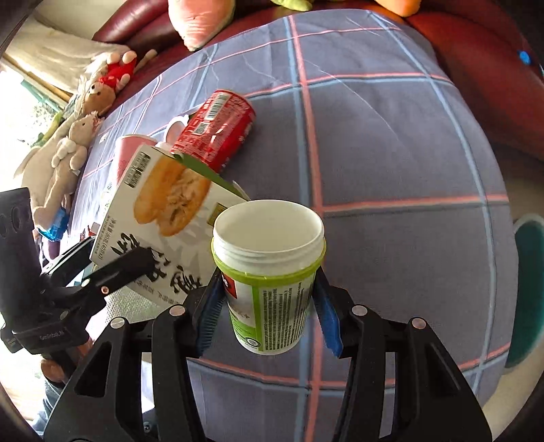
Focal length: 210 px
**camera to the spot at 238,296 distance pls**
0.093 m

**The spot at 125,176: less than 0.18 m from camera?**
yes

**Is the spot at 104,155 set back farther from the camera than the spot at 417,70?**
yes

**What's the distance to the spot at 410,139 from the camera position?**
0.153 m

